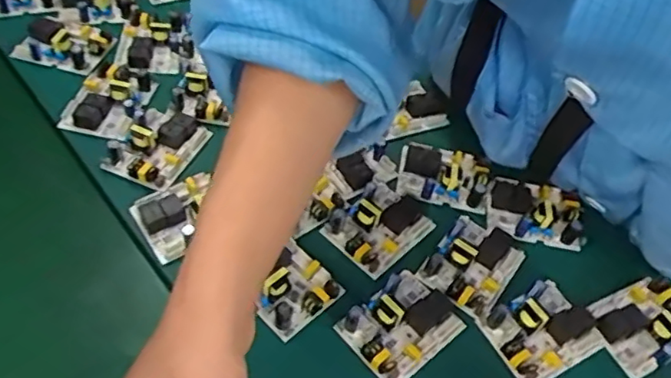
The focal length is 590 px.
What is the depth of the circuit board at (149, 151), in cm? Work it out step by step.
Edges: (181, 113), (126, 179)
Physical size ~ 7.5 cm
Size in pixels = sqrt((181 - 126)**2 + (179 - 113)**2) = 86 px
Depth = focal length * physical size / size in pixels = 590 * 7.5 / 86 = 51.5 cm
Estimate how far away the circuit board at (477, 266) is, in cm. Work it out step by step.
Edges: (503, 231), (451, 301)
Physical size ~ 7.0 cm
Size in pixels = sqrt((503 - 451)**2 + (301 - 231)**2) = 87 px
Depth = focal length * physical size / size in pixels = 590 * 7.0 / 87 = 47.5 cm
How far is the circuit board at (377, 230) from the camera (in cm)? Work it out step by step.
Edges: (345, 255), (412, 197)
Physical size ~ 7.3 cm
Size in pixels = sqrt((412 - 345)**2 + (255 - 197)**2) = 89 px
Depth = focal length * physical size / size in pixels = 590 * 7.3 / 89 = 48.4 cm
